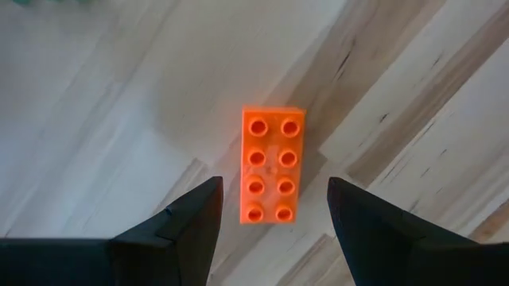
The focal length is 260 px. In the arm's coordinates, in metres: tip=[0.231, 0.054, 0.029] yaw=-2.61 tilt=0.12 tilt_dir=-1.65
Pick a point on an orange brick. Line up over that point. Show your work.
Orange brick: pixel (271, 166)
Spot straight below the gripper: (272, 168)
Error right in the image: about 0.000 m
Error up in the image: about 0.001 m
Image right, in the arm's axes = (cos(yaw), sin(yaw)) = (cos(-2.61), sin(-2.61)) = (-0.862, -0.507)
Image up, in the arm's axes = (-sin(yaw), cos(yaw)) = (0.507, -0.862)
Move = error right * image right + error up * image up = 0.000 * (-0.862, -0.507) + 0.001 * (0.507, -0.862) = (0.001, -0.001) m
New position = tip + move = (0.231, 0.054) + (0.001, -0.001) = (0.232, 0.053) m
Length of the move = sqrt(0.001^2 + (-0.001)^2) = 0.001 m
Lined up before the move (within 0.02 m)? 0.001 < 0.02, so yes
